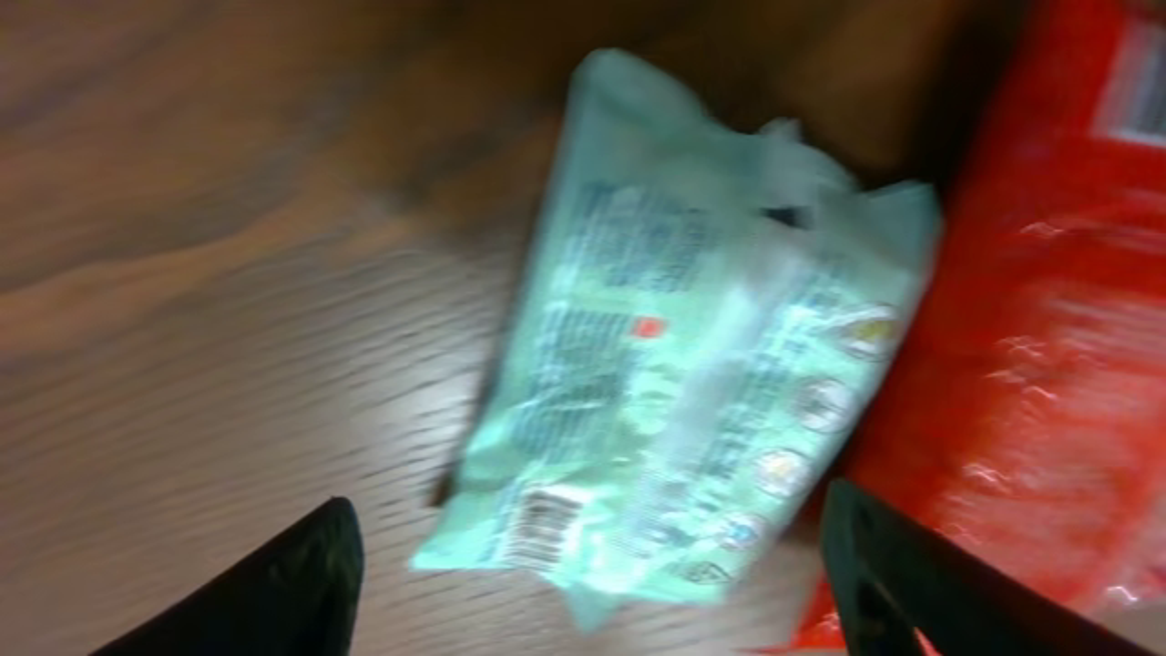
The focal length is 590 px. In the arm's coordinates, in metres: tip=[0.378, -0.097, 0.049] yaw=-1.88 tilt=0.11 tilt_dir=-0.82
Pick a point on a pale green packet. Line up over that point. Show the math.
Pale green packet: pixel (726, 276)
Spot straight below the gripper: (567, 407)
Gap right in the picture: about 0.032 m
Gap up in the picture: about 0.034 m
Picture right, in the arm's axes = (cos(yaw), sin(yaw)) = (cos(-1.88), sin(-1.88)) = (-0.304, -0.953)
Picture up, in the arm's axes = (-sin(yaw), cos(yaw)) = (0.953, -0.304)
Move = gap right * picture right + gap up * picture up = 0.032 * (-0.304, -0.953) + 0.034 * (0.953, -0.304) = (0.023, -0.041) m
Goal = tip + move = (0.378, -0.097) + (0.023, -0.041) = (0.401, -0.138) m
Distance to move = sqrt(0.023^2 + (-0.041)^2) = 0.047 m
Already lined up (within 0.02 m)? 0.047 >= 0.02, so no
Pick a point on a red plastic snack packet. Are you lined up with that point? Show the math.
Red plastic snack packet: pixel (1010, 447)
Spot straight below the gripper: (567, 407)
Gap right in the picture: about 0.095 m
Gap up in the picture: about -0.001 m
Picture right, in the arm's axes = (cos(yaw), sin(yaw)) = (cos(-1.88), sin(-1.88)) = (-0.304, -0.953)
Picture up, in the arm's axes = (-sin(yaw), cos(yaw)) = (0.953, -0.304)
Move = gap right * picture right + gap up * picture up = 0.095 * (-0.304, -0.953) + (-0.001) * (0.953, -0.304) = (-0.030, -0.090) m
Goal = tip + move = (0.378, -0.097) + (-0.030, -0.090) = (0.348, -0.187) m
Distance to move = sqrt((-0.030)^2 + (-0.090)^2) = 0.095 m
Lined up (within 0.02 m)? 0.095 >= 0.02, so no
